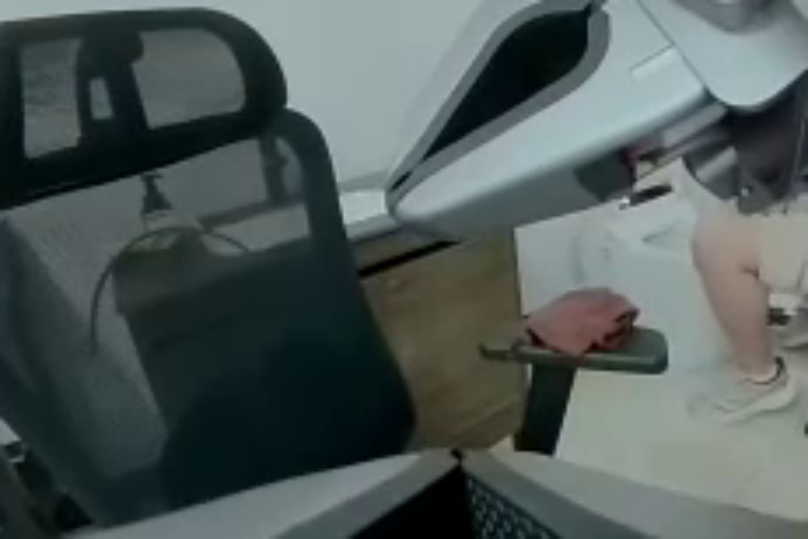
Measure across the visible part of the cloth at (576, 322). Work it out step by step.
Physical size ≈ 14.1 cm
Endpoints: (531, 334), (636, 308)
Size in pixels = √((636 - 531)² + (334 - 308)²) = 108 px
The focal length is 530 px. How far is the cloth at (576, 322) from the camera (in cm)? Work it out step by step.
Distance from the camera = focal length · physical size / size in pixels = 530 · 14.1 / 108 = 69.2 cm
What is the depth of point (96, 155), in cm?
45.9
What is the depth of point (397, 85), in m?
1.48
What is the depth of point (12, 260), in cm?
38.3
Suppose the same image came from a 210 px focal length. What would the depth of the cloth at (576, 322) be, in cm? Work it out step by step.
Distance from the camera = focal length · physical size / size in pixels = 210 · 14.1 / 108 = 27.4 cm
